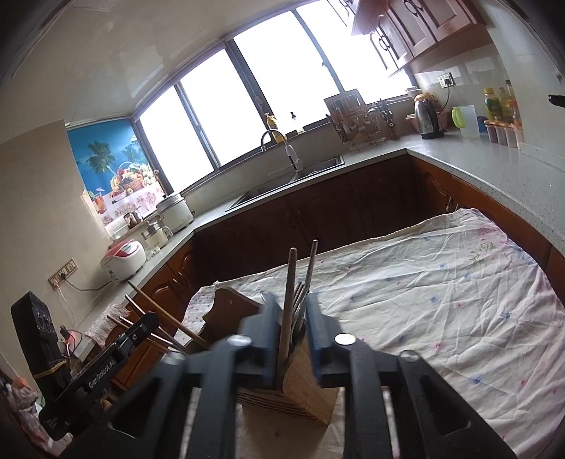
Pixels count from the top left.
whether the clothed table seen at (441, 300) is farther from the viewer than the surface at (301, 175)
(Y/N)
It may not be in the frame, in which case answer "unknown".
N

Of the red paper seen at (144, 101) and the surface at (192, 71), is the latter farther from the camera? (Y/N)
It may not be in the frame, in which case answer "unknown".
unknown

Please compare the surface at (189, 348) and the surface at (387, 320) and say which is nearer to the camera. Tell me briefly.
The surface at (189, 348), by the look of it.

So how far away from us is the surface at (274, 130) in this picture? Tell me briefly.
The camera is 136.5 cm from the surface at (274, 130).

